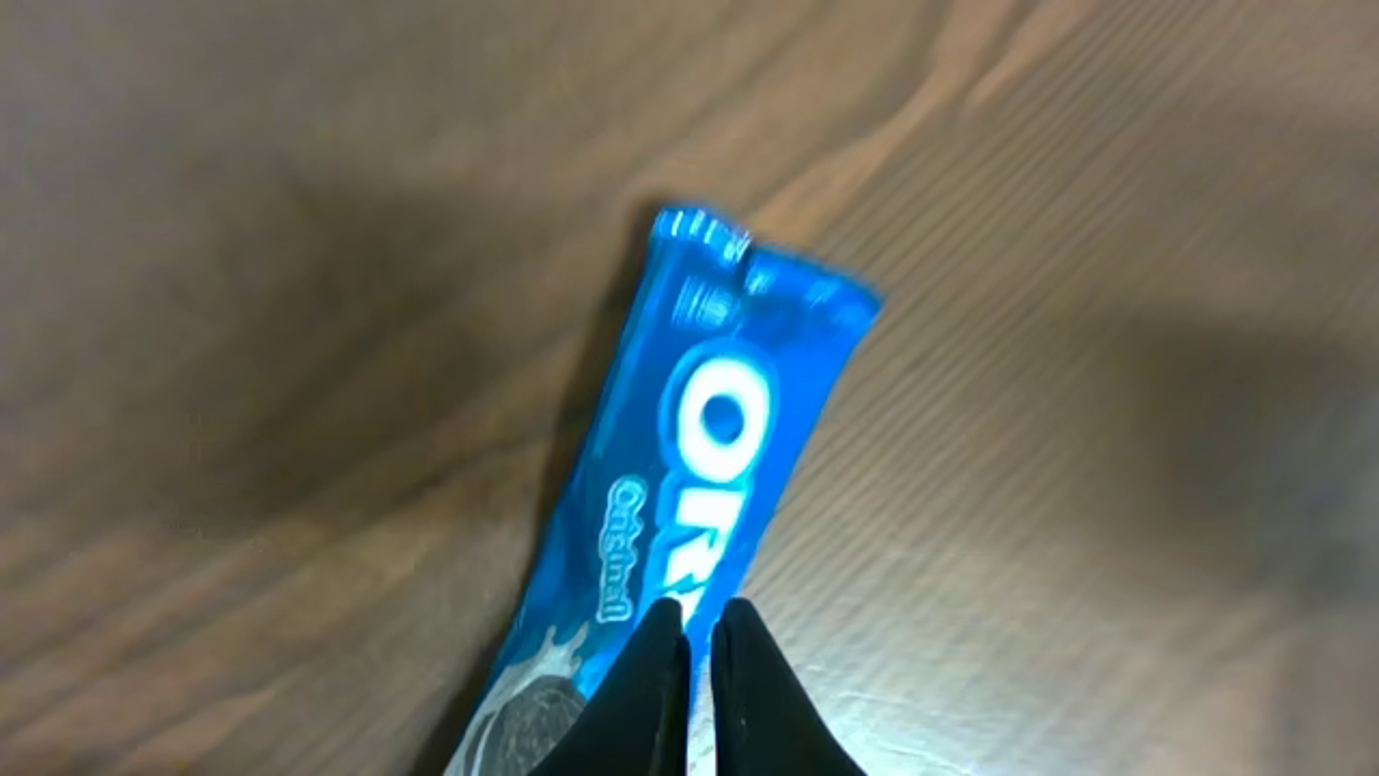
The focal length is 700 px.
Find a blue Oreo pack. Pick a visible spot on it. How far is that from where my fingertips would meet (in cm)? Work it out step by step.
Where the fingertips would meet: pixel (687, 637), depth ~ 9.5 cm
Blue Oreo pack: pixel (748, 324), depth ~ 17.1 cm
Ahead = object depth - fingertip depth = 17.1 - 9.5 = 7.6 cm
Right of the fingertips ~ 1.4 cm
Down from the fingertips ~ -5.0 cm
Total distance = sqrt(ahead**2 + right**2 + down**2) = sqrt(7.6**2 + 1.4**2 + (-5.0)**2) = 9.2 cm
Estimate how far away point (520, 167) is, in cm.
20.0
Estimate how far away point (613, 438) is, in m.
0.165
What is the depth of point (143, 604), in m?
0.169
